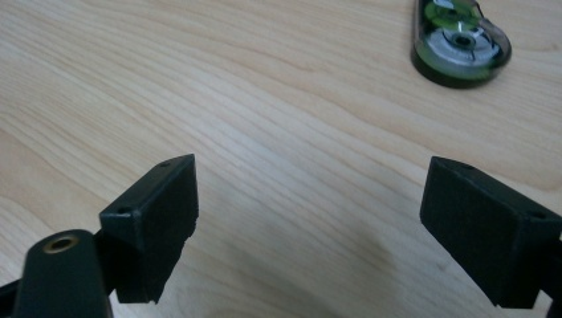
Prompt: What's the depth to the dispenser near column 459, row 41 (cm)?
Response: 15.7 cm.

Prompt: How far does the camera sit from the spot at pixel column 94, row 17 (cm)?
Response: 19.6 cm.

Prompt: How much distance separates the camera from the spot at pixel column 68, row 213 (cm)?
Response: 12.5 cm.

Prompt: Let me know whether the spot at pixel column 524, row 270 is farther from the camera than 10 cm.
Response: No.

